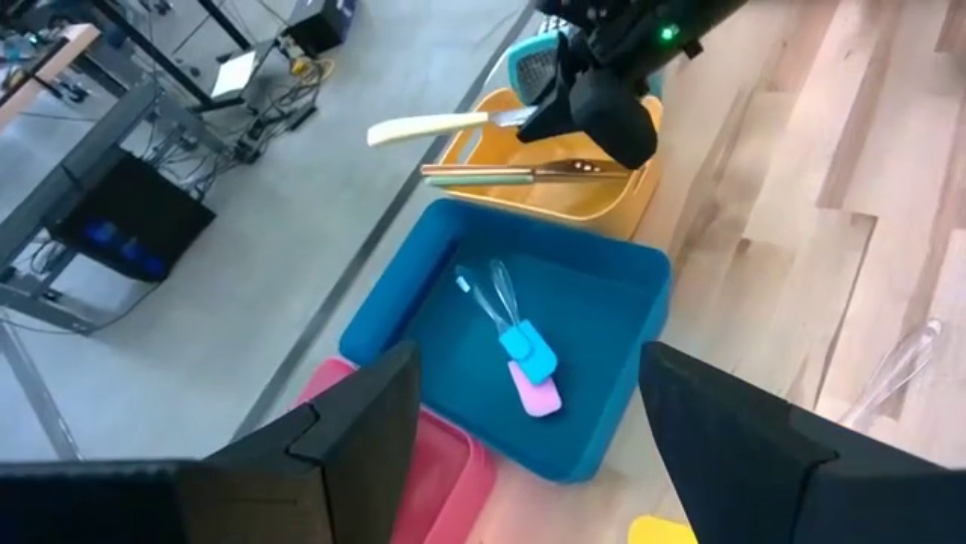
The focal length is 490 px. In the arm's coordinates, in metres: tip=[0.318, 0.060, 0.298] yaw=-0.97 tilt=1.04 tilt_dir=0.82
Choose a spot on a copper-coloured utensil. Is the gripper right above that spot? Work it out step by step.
Copper-coloured utensil: at (513, 173)
Where the gripper would land: below the picture
Error right in the picture ~ -0.064 m
Error up in the picture ~ 0.325 m
Picture right, in the arm's axes = (cos(yaw), sin(yaw)) = (cos(-0.97), sin(-0.97)) = (0.565, -0.825)
Picture up, in the arm's axes = (-sin(yaw), cos(yaw)) = (0.825, 0.565)
Move = error right * picture right + error up * picture up = -0.064 * (0.565, -0.825) + 0.325 * (0.825, 0.565) = (0.232, 0.236) m
Goal = tip + move = (0.318, 0.060) + (0.232, 0.236) = (0.550, 0.296) m
Length of the move = sqrt(0.232**2 + 0.236**2) = 0.331 m
Lined up (within 0.02 m)? 0.331 >= 0.02, so no
